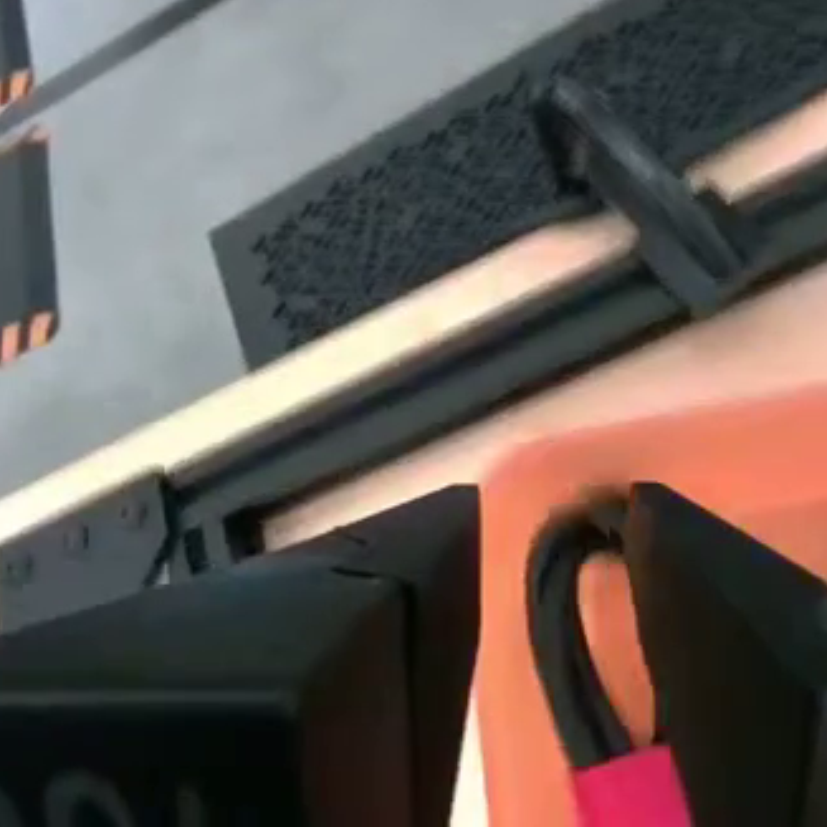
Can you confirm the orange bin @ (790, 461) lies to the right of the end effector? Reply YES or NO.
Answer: YES
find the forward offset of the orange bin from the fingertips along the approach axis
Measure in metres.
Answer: 0.080 m
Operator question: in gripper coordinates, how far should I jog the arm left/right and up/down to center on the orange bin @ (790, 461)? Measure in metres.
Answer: right: 0.064 m; down: 0.029 m
